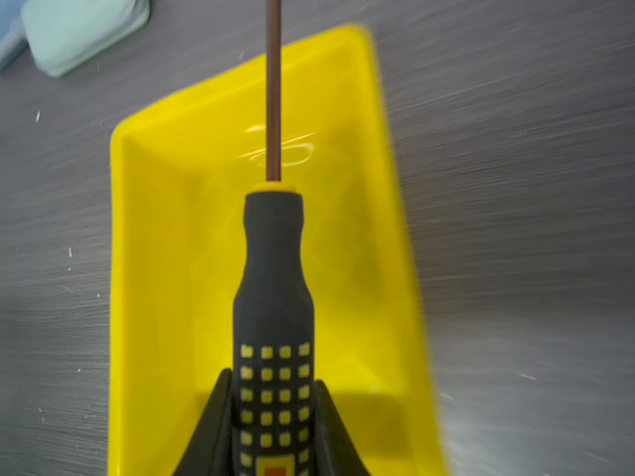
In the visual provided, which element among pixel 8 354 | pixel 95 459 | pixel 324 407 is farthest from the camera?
pixel 8 354

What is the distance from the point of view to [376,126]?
127mm

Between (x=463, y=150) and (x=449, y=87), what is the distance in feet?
0.143

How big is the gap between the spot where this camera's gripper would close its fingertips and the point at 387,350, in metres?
0.102

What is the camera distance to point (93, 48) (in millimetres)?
288

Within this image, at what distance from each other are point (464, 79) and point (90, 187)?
0.371 meters

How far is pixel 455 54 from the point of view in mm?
198

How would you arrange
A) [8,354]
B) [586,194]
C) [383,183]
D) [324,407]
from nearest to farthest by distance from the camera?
1. [324,407]
2. [383,183]
3. [586,194]
4. [8,354]

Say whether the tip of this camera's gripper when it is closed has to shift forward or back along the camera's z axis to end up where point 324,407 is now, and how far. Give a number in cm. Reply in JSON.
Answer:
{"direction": "back", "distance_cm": 2.7}

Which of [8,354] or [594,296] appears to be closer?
[594,296]

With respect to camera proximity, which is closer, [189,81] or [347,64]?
[347,64]

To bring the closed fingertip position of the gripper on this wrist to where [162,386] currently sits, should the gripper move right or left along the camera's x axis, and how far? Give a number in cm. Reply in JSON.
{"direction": "left", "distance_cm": 9.9}

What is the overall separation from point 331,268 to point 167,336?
0.129 meters

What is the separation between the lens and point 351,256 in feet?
0.623

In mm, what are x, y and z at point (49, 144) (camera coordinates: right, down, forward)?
(-346, -113, 309)

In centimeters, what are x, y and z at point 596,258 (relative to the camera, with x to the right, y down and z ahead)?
(15.3, 1.1, 16.5)

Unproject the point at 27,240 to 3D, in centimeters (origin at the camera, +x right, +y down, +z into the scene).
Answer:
(-36.4, 0.3, 29.7)

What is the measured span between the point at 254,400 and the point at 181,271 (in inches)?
6.68

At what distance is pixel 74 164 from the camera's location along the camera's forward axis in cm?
29.1

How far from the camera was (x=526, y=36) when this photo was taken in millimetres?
188

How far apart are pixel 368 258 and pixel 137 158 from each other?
0.175 m

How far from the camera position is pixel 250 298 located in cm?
6.7

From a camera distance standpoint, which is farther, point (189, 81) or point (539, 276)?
point (189, 81)

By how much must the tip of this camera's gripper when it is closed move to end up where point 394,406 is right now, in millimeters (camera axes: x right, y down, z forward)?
(57, 48, 79)

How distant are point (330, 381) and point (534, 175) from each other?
0.177 m

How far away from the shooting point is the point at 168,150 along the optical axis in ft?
0.623

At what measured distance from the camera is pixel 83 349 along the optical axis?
0.828 feet
